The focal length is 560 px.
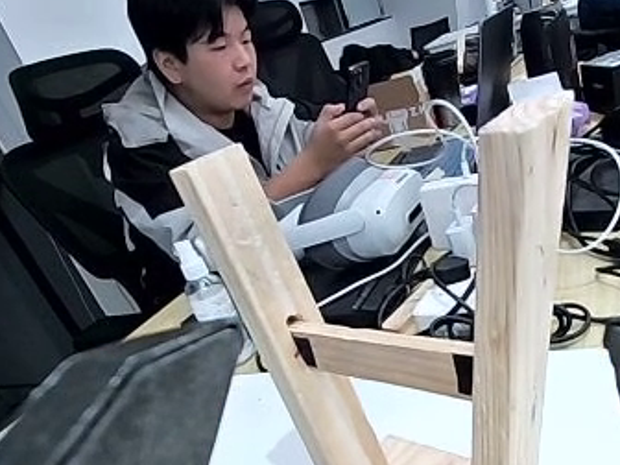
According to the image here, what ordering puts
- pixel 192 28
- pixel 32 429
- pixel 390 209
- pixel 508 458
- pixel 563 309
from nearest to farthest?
pixel 32 429 → pixel 508 458 → pixel 563 309 → pixel 390 209 → pixel 192 28

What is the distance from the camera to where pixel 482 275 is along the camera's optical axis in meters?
0.188

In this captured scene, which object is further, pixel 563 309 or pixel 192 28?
pixel 192 28

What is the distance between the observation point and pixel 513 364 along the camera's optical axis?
0.193 m

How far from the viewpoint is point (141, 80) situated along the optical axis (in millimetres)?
1238

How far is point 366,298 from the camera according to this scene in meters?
0.605

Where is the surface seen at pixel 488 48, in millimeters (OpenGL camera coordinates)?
(281, 290, -887)

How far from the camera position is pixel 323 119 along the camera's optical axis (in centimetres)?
104.2

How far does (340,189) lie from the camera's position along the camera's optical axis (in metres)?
0.667

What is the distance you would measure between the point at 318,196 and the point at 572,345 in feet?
1.122

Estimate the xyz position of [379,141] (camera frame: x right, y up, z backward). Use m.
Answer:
(0.127, 0.166, -1.038)

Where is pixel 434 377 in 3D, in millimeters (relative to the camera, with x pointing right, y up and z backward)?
(54, -64, -237)

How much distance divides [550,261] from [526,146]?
57 mm

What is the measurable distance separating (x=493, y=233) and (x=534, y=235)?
0.015 metres

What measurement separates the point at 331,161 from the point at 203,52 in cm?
30.3

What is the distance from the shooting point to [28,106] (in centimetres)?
139.7

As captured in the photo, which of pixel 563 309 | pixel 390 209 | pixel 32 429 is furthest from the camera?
pixel 390 209

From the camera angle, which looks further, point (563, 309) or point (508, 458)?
point (563, 309)

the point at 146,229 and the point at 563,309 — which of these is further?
the point at 146,229

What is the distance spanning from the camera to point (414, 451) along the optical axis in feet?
1.144

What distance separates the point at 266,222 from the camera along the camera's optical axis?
30.3 cm

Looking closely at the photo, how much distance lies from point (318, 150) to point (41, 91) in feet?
2.367

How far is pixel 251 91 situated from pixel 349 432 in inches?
38.56
